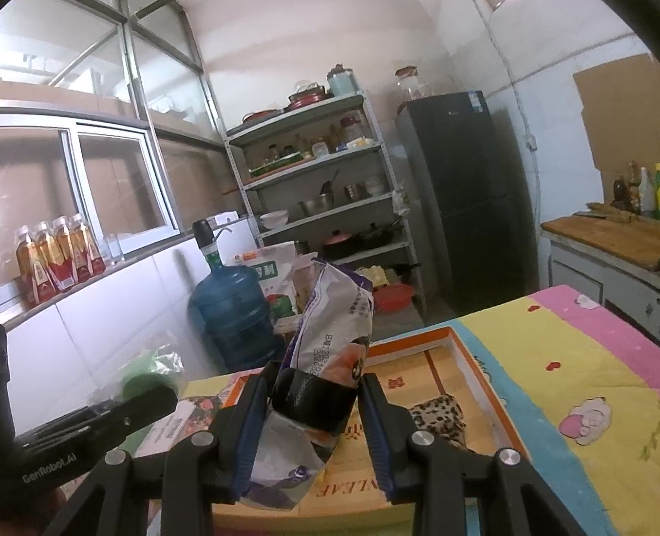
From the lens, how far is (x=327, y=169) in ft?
7.31

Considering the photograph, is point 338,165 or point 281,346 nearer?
point 281,346

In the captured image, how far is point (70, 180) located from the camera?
2.170 ft

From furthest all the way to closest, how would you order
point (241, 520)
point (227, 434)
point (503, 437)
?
1. point (503, 437)
2. point (241, 520)
3. point (227, 434)

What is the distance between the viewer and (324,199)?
210.2cm

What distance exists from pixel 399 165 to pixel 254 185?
1087 mm

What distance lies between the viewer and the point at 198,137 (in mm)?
1695

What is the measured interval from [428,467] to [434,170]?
1889 mm

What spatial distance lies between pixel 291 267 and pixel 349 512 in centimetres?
132.6

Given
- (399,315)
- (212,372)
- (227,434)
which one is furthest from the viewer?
(399,315)

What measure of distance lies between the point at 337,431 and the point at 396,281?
1489 millimetres

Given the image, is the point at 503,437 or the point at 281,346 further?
the point at 281,346

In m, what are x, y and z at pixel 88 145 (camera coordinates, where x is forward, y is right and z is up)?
(0.767, -0.874, 0.493)

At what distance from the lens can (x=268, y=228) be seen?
206.5 cm

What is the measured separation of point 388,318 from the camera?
1.16m

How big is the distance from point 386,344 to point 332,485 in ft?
0.65

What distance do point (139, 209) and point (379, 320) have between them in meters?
1.10

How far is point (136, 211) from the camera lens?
1.03 metres

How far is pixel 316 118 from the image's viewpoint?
81.54 inches

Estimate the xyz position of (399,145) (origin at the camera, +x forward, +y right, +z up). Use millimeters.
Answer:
(2161, 547, 968)

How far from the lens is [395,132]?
7.033 ft

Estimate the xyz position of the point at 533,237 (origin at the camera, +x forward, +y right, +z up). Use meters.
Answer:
(1.849, 1.516, 0.269)

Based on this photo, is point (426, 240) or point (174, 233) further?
point (426, 240)
